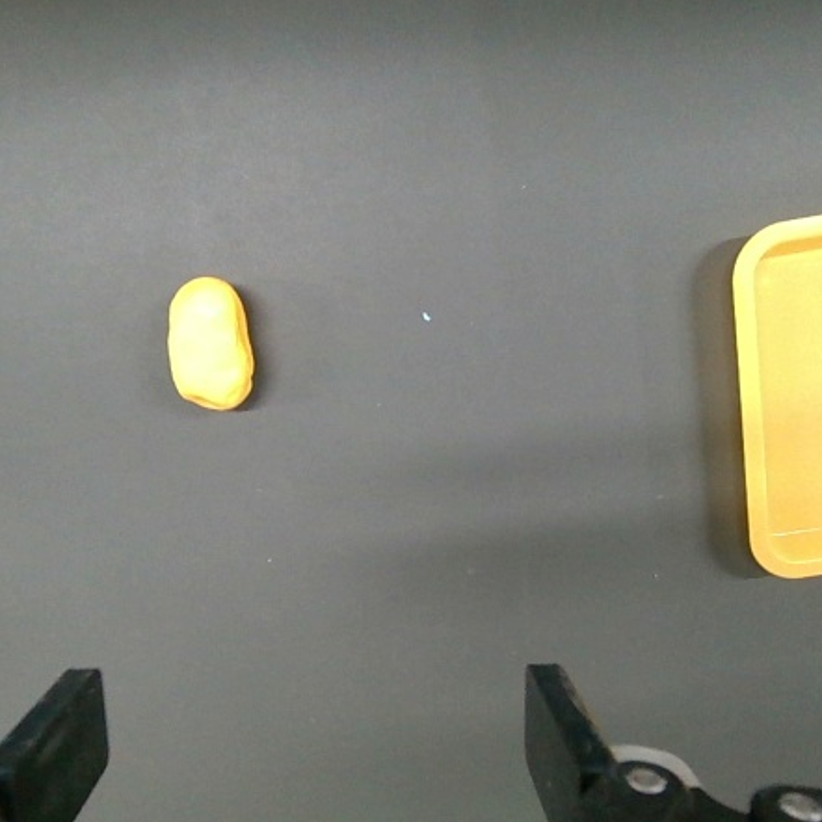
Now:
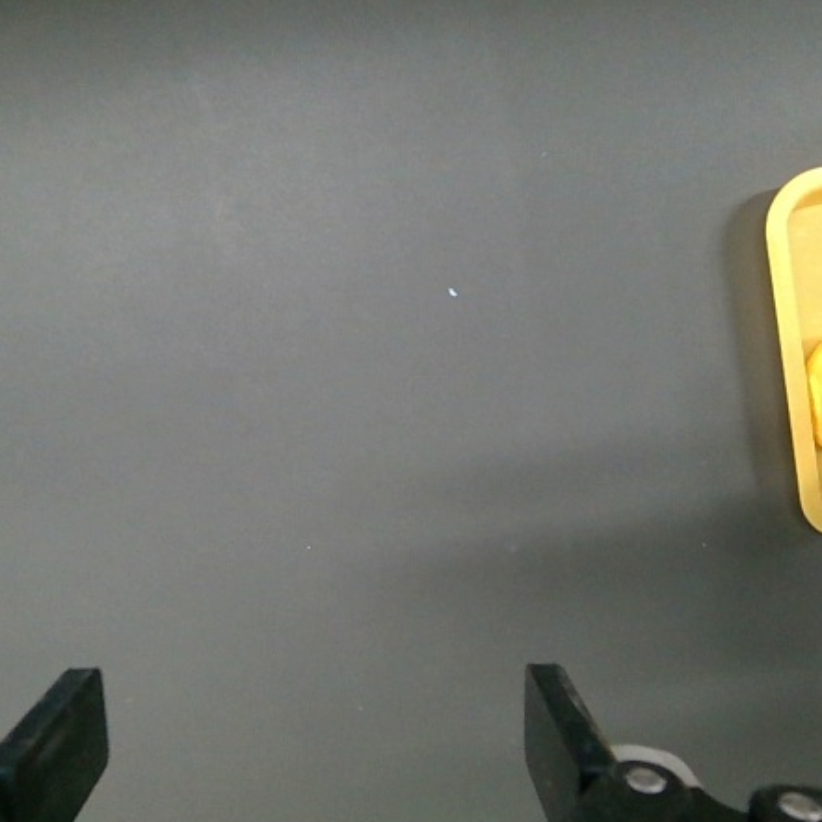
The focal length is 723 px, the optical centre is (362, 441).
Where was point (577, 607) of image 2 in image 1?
[530, 629]
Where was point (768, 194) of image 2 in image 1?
[738, 241]
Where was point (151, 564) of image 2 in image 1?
[111, 568]
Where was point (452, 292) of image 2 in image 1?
[426, 316]
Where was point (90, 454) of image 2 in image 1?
[53, 455]
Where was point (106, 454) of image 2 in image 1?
[70, 456]
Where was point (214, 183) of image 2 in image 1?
[194, 191]
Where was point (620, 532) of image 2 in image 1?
[575, 559]
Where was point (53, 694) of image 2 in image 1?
on the gripper
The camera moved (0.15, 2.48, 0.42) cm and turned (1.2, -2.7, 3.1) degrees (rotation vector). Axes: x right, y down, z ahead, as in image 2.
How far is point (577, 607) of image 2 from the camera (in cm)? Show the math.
Match in image 1: (530, 629)
Lens distortion: small
Without the rotation = (530, 629) rotated by (-1.2, 2.7, -3.1) degrees = (578, 637)
Shift in y = 637 - 607 = 30 px
Pixels from centre = 637 - 441 = 196 px
Depth = (focal length × move down - pixels from centre × move ahead) / shift = (723 × 2.48 - 196 × 0.42) / 30 = (1793.04 - 82.32) / 30 = 1710.72 / 30 = 57.0 cm
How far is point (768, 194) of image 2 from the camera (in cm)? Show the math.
Match in image 1: (738, 241)
Lens distortion: small
Without the rotation = (738, 241) rotated by (-1.2, 2.7, -3.1) degrees = (769, 231)
Shift in y = 231 - 194 = 37 px
Pixels from centre = 231 - 441 = -210 px
Depth = (focal length × move down - pixels from centre × move ahead) / shift = (723 × 2.48 - (-210) × 0.42) / 37 = (1793.04 - (-88.2)) / 37 = 1881.24 / 37 = 50.8 cm
